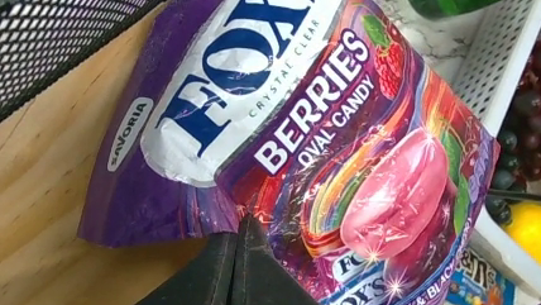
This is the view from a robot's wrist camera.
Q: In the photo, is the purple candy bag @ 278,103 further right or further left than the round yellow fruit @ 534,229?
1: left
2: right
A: 1
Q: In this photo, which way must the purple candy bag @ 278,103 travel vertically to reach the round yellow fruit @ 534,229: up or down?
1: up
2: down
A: 2
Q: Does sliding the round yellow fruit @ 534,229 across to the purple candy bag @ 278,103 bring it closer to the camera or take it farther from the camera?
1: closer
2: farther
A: 1
